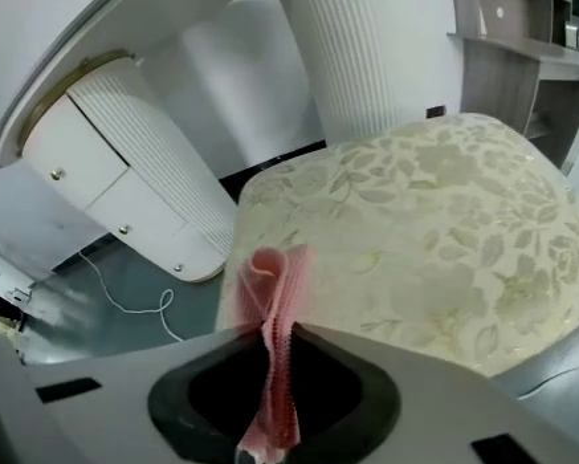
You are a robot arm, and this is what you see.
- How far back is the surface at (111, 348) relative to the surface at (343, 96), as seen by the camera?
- 0.343 m
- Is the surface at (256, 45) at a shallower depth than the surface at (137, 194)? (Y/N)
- N
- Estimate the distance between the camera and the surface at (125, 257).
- 1.018 m
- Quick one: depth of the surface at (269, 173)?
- 0.235 m
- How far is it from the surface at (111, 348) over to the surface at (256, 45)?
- 1.485 m
